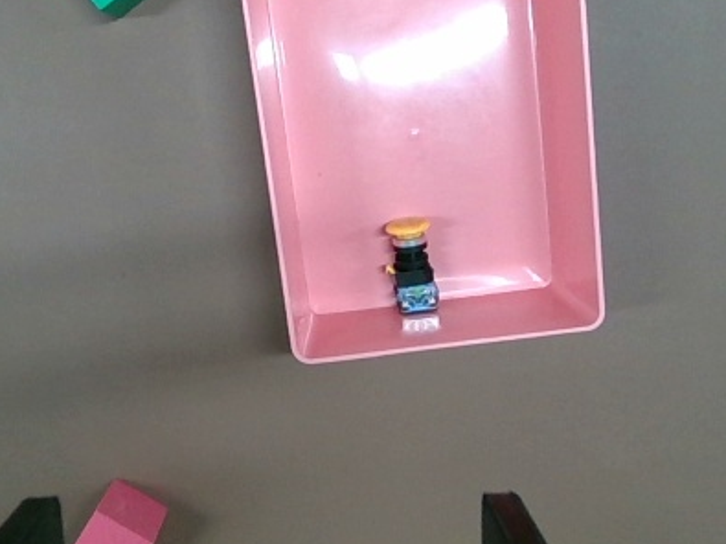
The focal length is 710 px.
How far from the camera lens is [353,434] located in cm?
67.9

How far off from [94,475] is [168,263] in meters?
0.23

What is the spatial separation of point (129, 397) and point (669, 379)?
1.653ft

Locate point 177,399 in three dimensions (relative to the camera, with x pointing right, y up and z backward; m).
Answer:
(-0.176, -0.121, -0.668)

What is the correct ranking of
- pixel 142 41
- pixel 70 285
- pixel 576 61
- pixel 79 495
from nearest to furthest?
pixel 576 61 → pixel 142 41 → pixel 70 285 → pixel 79 495

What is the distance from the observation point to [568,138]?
0.57 metres

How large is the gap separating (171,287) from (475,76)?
32.7cm

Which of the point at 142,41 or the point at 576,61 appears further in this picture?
the point at 142,41

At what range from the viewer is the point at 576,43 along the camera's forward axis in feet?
1.71

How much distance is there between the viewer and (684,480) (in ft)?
2.29

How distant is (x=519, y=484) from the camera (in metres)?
0.69

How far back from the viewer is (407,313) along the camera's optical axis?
0.62 metres

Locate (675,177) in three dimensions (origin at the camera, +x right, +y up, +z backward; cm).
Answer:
(27.1, 8.3, -63.1)

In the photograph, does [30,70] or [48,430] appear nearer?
[30,70]

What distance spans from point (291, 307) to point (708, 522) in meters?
0.46

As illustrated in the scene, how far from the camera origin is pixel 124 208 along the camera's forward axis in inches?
24.58

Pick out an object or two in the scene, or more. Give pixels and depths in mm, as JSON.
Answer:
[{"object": "button", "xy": [412, 269], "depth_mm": 616}]

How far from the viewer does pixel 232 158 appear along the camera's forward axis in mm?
617
